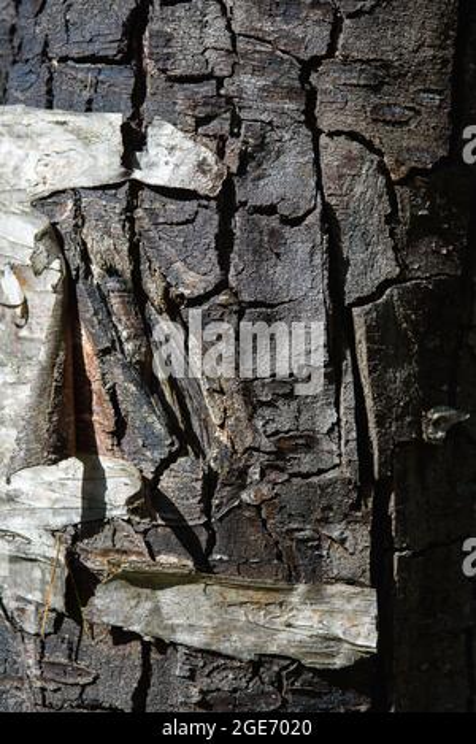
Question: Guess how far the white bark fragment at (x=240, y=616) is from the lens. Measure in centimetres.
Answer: 62.5 centimetres.

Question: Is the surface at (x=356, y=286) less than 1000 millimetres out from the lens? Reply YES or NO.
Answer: YES.

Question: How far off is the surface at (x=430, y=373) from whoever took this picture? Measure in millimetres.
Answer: 631 millimetres.

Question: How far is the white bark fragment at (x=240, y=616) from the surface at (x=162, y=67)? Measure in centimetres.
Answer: 22.4 centimetres.

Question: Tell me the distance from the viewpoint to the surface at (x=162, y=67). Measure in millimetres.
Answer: 608 millimetres.

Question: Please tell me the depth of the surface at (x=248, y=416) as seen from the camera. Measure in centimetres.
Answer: 61.9 centimetres.

